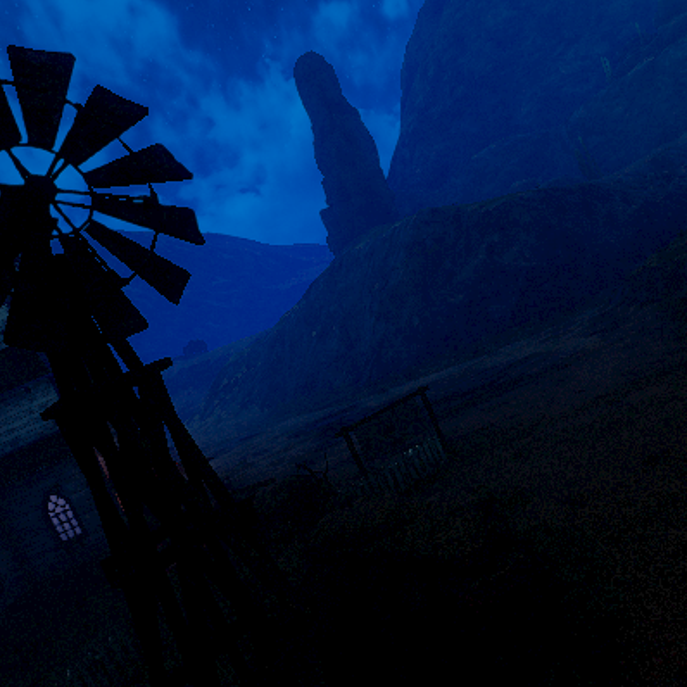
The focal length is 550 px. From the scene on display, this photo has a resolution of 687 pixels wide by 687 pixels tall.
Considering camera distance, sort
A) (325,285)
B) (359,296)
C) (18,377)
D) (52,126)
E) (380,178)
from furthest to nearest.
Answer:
(380,178)
(325,285)
(359,296)
(18,377)
(52,126)

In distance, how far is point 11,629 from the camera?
19.8 metres

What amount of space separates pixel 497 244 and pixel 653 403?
3100cm

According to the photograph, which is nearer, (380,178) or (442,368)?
(442,368)

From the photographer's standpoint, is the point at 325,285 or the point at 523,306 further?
the point at 325,285

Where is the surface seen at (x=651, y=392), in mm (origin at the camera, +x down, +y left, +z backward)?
(1347, -8550, -14491)

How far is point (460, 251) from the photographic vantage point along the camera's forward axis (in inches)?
1813

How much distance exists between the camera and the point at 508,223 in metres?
43.3

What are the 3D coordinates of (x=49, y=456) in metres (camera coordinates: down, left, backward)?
(4.17, 10.63, -21.13)

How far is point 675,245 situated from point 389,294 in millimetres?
27202

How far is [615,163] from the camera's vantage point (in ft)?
208

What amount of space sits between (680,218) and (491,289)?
50.0 feet

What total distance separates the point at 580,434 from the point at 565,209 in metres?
34.4

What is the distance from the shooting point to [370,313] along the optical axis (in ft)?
178

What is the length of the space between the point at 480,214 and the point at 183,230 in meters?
44.0

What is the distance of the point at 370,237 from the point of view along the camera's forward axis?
66415 millimetres

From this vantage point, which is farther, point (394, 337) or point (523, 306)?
point (394, 337)

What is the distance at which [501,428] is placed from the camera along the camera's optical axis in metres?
17.6

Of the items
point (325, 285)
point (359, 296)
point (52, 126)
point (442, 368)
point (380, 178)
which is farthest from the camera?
point (380, 178)

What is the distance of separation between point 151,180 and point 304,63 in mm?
83874

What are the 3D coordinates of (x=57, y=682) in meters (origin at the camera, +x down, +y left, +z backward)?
(6.54, 5.43, -10.94)

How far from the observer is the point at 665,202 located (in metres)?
41.5

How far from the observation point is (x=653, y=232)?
1539 inches
